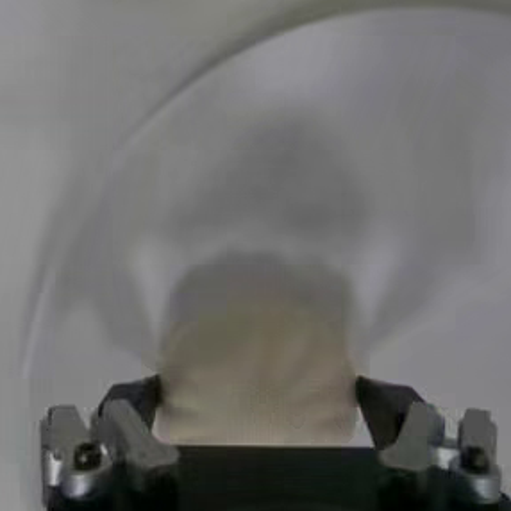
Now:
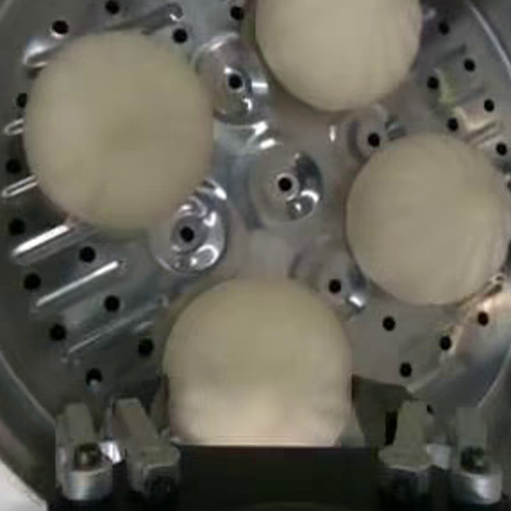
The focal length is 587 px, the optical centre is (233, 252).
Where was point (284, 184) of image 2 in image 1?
out of view
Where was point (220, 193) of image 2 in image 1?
out of view
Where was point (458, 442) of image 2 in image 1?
on the gripper
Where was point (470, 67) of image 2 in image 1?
out of view
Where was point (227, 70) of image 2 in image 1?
out of view
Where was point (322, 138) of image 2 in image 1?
out of view
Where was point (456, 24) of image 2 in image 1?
out of view
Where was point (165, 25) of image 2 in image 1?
out of view
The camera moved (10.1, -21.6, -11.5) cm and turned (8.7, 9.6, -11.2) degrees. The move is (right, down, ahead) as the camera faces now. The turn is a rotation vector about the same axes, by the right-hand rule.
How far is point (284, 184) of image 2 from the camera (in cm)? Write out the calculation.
Same point in image 1: out of view, so can't triangulate
Estimated depth ~ 26.6 cm
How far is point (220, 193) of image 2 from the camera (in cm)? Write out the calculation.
Same point in image 1: out of view, so can't triangulate
Estimated depth ~ 25.8 cm
